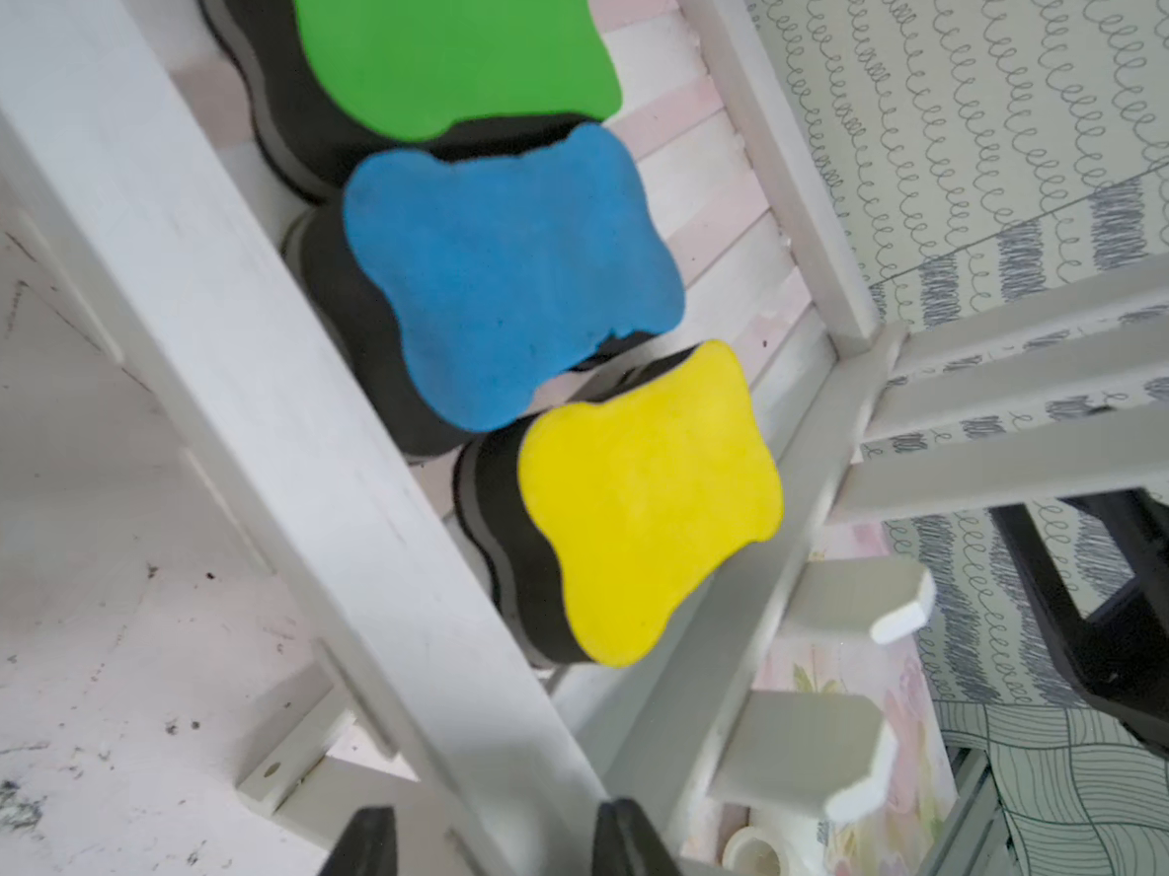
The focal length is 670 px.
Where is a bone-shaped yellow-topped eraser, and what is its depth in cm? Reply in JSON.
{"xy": [647, 494], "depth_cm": 12.4}
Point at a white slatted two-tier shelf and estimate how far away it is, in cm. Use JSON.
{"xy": [195, 300], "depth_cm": 7.3}
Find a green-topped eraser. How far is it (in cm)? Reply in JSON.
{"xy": [431, 1], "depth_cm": 11.2}
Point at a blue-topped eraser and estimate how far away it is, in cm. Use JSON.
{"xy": [504, 279], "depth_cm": 11.2}
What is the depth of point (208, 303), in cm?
7.4
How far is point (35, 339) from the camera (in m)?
0.192
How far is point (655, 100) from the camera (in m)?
0.187
